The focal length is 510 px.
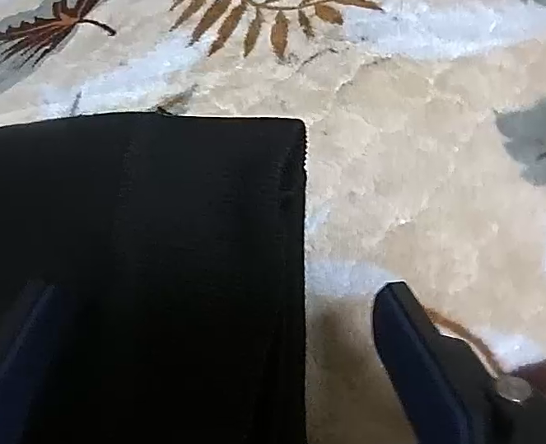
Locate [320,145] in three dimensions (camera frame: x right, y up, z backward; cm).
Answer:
(2.0, 3.1, -21.0)

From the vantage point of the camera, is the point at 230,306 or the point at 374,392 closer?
the point at 230,306

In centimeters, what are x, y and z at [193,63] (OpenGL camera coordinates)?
(-4.1, 8.4, -25.7)

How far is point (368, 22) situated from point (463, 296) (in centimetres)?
14.6

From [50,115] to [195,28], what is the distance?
0.323 feet

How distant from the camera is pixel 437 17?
231mm

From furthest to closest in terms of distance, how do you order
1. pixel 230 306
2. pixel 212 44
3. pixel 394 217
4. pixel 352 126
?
pixel 212 44 > pixel 352 126 > pixel 394 217 > pixel 230 306

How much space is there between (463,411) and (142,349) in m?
0.083

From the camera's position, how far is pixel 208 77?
0.813 feet

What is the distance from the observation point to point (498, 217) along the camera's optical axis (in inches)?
6.84

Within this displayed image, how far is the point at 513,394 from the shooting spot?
8.1 cm

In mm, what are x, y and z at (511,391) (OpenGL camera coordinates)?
(43, -32, -81)

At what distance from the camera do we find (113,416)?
121 mm

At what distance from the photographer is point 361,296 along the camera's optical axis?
0.173m

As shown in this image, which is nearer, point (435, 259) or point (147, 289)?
point (147, 289)

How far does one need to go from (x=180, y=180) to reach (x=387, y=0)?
16.9 centimetres

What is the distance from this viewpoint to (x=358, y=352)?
0.163m

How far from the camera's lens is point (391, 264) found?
0.577ft

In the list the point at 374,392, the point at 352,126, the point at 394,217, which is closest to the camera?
the point at 374,392

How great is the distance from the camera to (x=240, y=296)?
131 mm

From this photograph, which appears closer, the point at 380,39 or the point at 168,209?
the point at 168,209

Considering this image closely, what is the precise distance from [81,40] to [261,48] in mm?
135

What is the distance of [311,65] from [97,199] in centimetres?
12.9
